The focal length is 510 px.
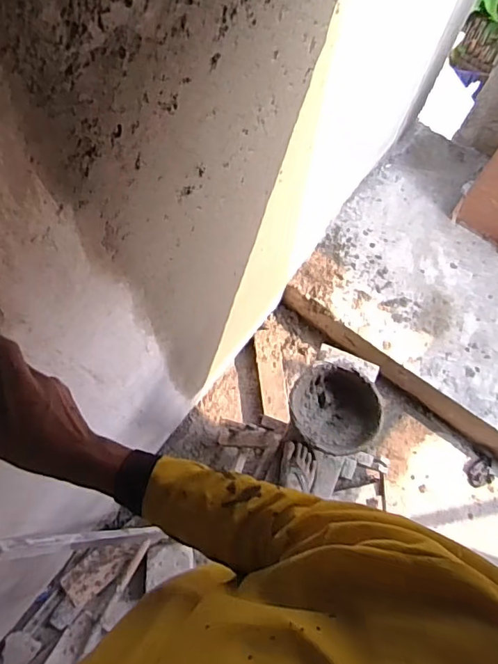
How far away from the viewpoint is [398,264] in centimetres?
233.4

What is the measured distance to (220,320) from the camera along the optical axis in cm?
170.7

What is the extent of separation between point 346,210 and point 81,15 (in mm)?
2012

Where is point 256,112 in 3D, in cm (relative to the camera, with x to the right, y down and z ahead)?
(1.4, -43.3, 100.0)

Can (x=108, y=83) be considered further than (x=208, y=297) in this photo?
No

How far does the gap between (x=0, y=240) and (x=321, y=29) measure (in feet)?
2.455

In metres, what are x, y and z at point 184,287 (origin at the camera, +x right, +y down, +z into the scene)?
(-0.160, -0.111, 1.259)

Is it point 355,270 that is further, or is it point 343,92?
point 355,270

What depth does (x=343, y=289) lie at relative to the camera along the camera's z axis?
2.298 meters

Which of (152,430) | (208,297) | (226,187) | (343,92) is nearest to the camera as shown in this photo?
(226,187)

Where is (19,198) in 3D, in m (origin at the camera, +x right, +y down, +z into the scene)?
(-0.272, -0.158, 0.600)

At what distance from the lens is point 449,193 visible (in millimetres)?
2400

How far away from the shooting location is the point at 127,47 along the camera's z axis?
1.920 ft

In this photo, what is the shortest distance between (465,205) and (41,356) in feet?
7.180

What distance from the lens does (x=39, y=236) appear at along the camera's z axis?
26.49 inches

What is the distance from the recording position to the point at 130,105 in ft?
2.182

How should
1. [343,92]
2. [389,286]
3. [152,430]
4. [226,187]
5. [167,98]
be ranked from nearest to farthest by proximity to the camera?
[167,98]
[226,187]
[152,430]
[343,92]
[389,286]

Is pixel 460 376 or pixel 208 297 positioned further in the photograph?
pixel 460 376

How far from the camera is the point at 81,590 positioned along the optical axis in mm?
2135

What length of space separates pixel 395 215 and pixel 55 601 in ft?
7.419

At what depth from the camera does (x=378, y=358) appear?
2.269 metres

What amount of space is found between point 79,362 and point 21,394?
0.578 meters

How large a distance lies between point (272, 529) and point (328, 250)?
78.31 inches
